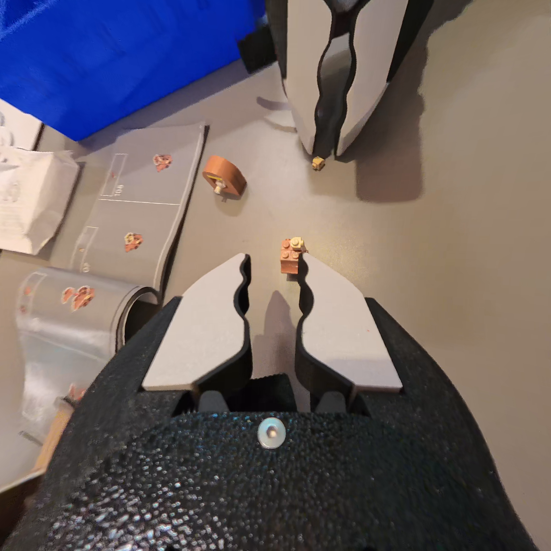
Input: Quick check: how far is the spot at pixel (x=406, y=184) from the spot at pixel (x=181, y=101), in millimeters?
Output: Approximately 265 mm.
Input: How far is the spot at pixel (x=353, y=98) to the spot at pixel (x=27, y=178), in millimeters?
Output: Approximately 359 mm.
Input: Is the spot at pixel (x=27, y=178) more distant from the camera than 500 mm? Reply YES or NO.
Output: NO.
